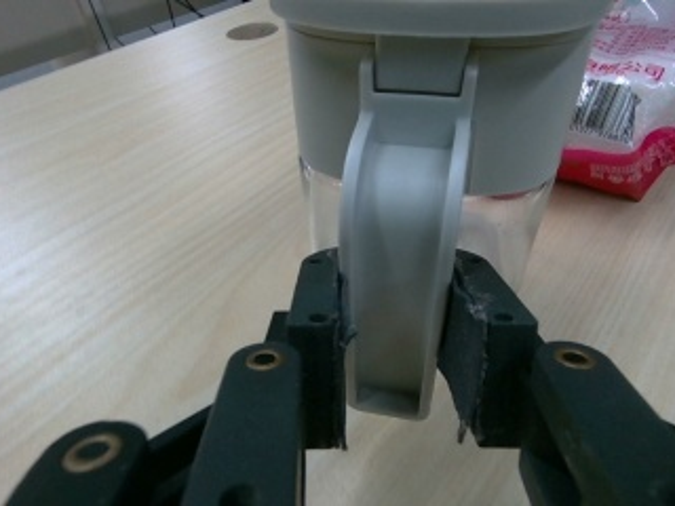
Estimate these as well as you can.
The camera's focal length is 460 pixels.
The picture puts the spot at (x=395, y=372) at a depth of 94 mm.
From where the picture was taken, the barcode at (x=610, y=104) is about 182 mm away.
The 3D distance between the barcode at (x=610, y=104) and the spot at (x=125, y=32) comes to 1693 mm.
Depth comparison of the spot at (x=178, y=30) and the spot at (x=161, y=112): the farther is the spot at (x=178, y=30).
As the crow flies, the spot at (x=465, y=361) to the spot at (x=614, y=131) is 151 mm.
The real-world distance between the spot at (x=161, y=112) and the spot at (x=178, y=30) is approximately 188 mm.
